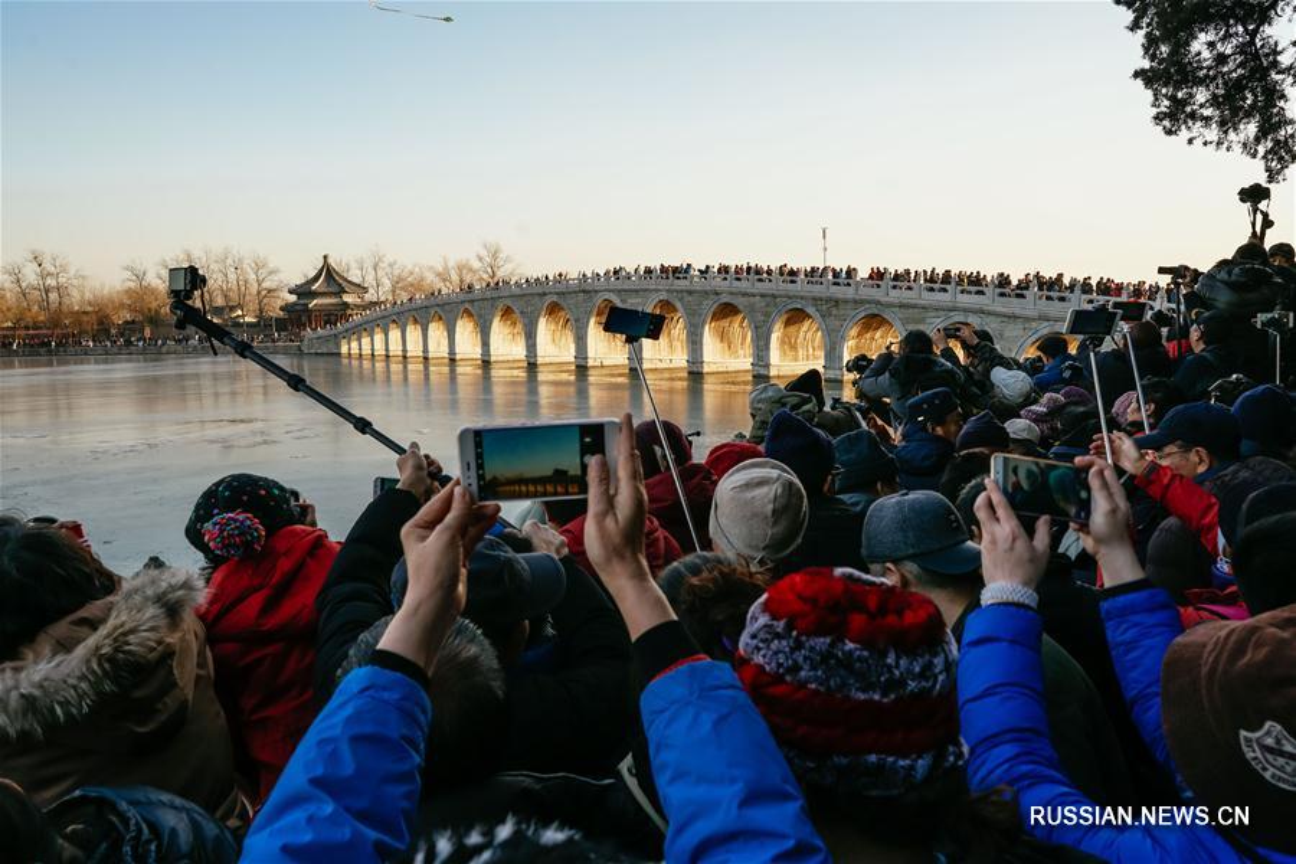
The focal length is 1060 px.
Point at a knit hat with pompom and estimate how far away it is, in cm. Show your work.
Pixel: (854, 683)
Opposite edges: (776, 582), (929, 781)
Apparent span = sqrt((929 - 776)^2 + (781 - 582)^2) = 251 px
Real span: about 27.3 cm
Distance from the camera = focal length * real span / apparent span = 1060 * 27.3 / 251 = 115.3 cm
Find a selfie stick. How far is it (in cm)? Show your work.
Pixel: (275, 369)
Opposite edges: (172, 303), (405, 450)
Apparent span = sqrt((405 - 172)^2 + (450 - 303)^2) = 275 px
Real span: about 66.1 cm
Distance from the camera = focal length * real span / apparent span = 1060 * 66.1 / 275 = 254.8 cm
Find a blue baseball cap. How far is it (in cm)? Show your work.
Pixel: (919, 533)
Opposite edges: (864, 517), (979, 552)
Apparent span = sqrt((979 - 864)^2 + (552 - 517)^2) = 120 px
Real span: about 19.8 cm
Distance from the camera = focal length * real span / apparent span = 1060 * 19.8 / 120 = 174.9 cm
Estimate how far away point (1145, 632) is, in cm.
153.7
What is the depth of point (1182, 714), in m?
1.23
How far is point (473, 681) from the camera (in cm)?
130.5
